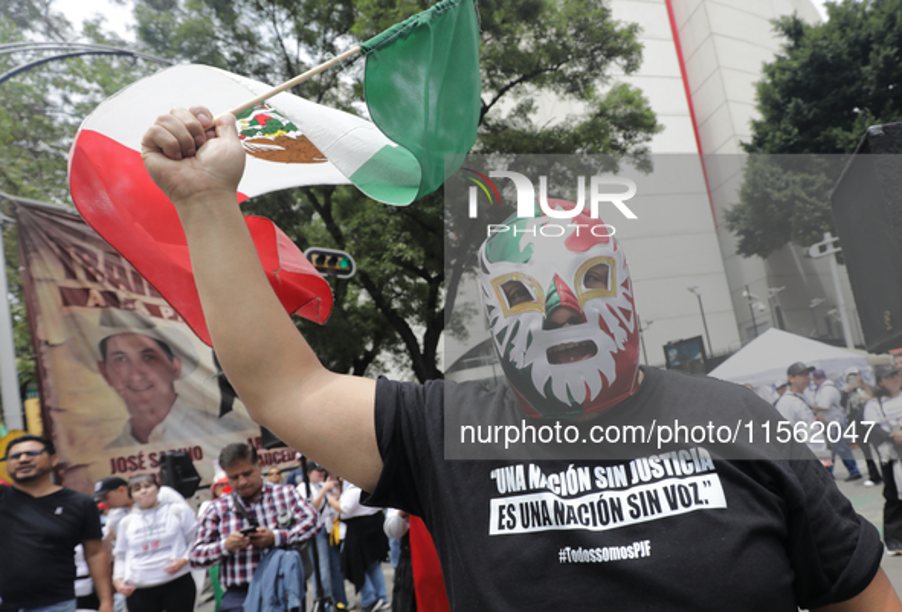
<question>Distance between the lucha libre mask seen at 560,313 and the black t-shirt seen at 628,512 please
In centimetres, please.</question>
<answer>27.0 cm</answer>
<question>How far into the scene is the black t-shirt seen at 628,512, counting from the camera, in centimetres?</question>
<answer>111.9 cm</answer>
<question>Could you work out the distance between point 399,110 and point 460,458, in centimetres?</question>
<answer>57.3 cm</answer>
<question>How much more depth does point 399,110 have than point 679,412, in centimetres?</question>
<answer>26.1 cm</answer>
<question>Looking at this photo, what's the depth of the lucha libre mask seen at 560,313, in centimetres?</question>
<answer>120.0 cm</answer>
